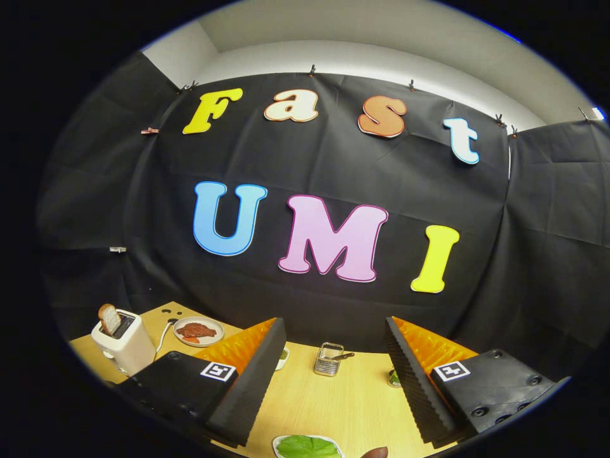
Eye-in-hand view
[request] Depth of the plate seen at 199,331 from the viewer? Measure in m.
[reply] 0.614 m
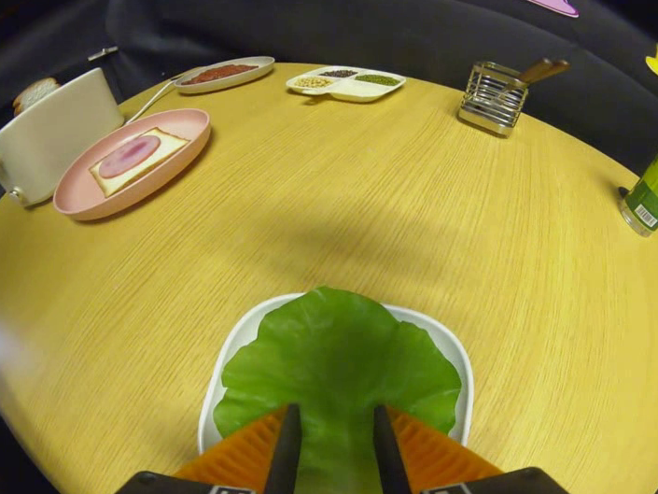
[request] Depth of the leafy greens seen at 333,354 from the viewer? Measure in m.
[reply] 0.144 m
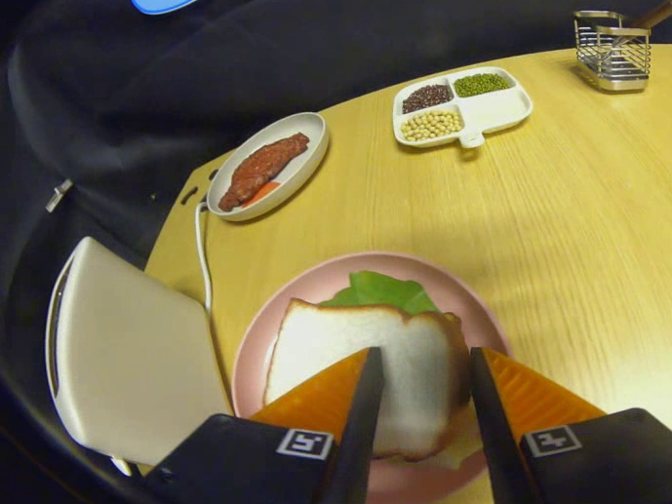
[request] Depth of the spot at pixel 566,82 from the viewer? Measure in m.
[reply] 0.263 m
